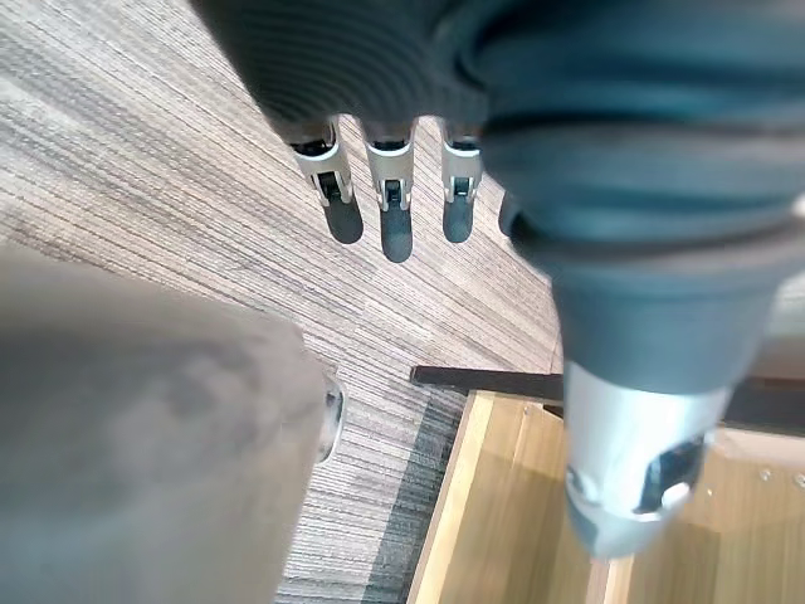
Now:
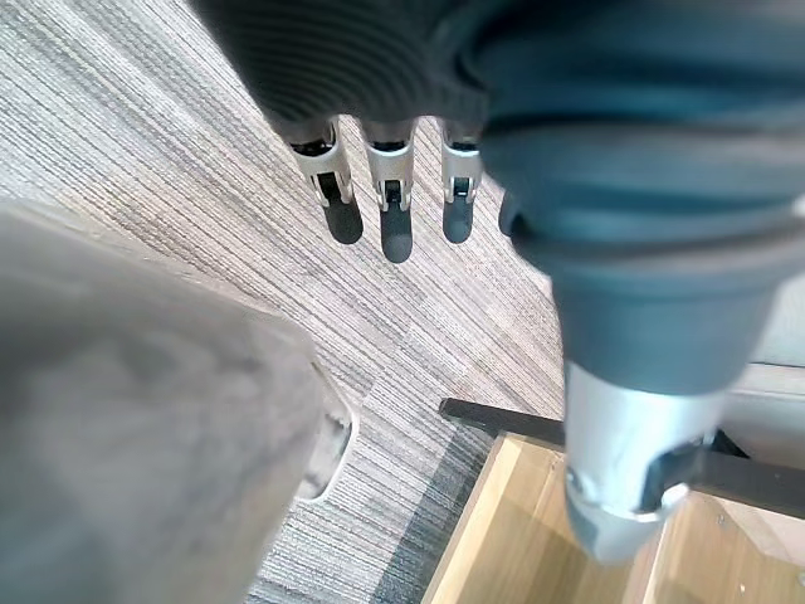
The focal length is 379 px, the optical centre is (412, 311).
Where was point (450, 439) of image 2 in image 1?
[426, 404]
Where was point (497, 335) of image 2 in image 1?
[456, 294]
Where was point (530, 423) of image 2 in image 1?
[495, 378]
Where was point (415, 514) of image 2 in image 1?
[403, 480]
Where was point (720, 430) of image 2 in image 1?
hidden
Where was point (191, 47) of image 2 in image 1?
[52, 34]
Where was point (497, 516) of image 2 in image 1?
[478, 469]
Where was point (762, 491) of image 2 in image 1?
hidden
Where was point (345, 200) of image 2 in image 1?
on the gripper
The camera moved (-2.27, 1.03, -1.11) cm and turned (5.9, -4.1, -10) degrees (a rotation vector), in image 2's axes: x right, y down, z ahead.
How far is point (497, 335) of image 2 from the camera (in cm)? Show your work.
In image 1: (456, 294)
Lens distortion: small
Corrected for the turn = (456, 294) rotated by (-5.9, 4.1, 10) degrees = (483, 343)
Disparity in x = 483 - 497 = -14 px
Pixels from centre = 483 - 412 = 71 px
Depth = (focal length * move right - pixels from centre * move ahead) / disparity = (379 * (-2.27) - 71 * (-1.11)) / (-14) = (-860.33 - (-78.81)) / (-14) = -781.52 / (-14) = 55.8 cm
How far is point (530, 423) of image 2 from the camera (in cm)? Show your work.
In image 1: (495, 378)
Lens distortion: small
Corrected for the turn = (495, 378) rotated by (-5.9, 4.1, 10) degrees = (509, 437)
Disparity in x = 509 - 530 = -21 px
Pixels from centre = 509 - 412 = 97 px
Depth = (focal length * move right - pixels from centre * move ahead) / disparity = (379 * (-2.27) - 97 * (-1.11)) / (-21) = (-860.33 - (-107.67)) / (-21) = -752.66 / (-21) = 35.8 cm
